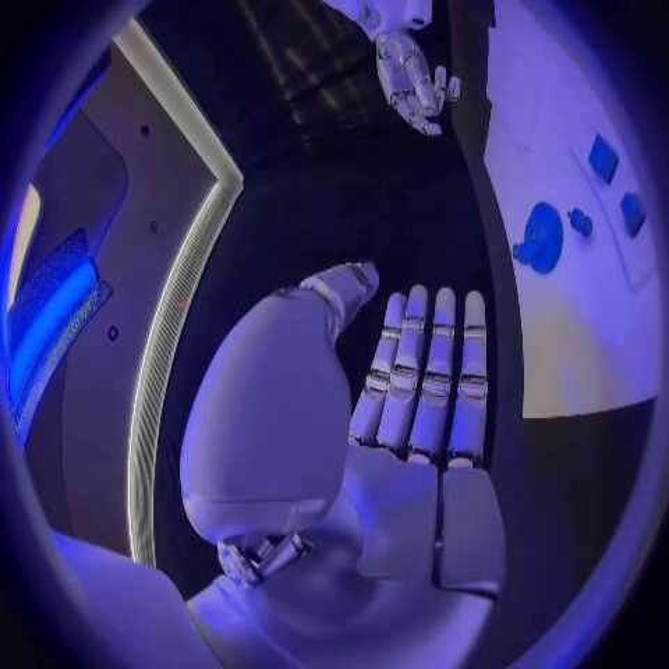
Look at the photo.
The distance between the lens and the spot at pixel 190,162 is 41 in.
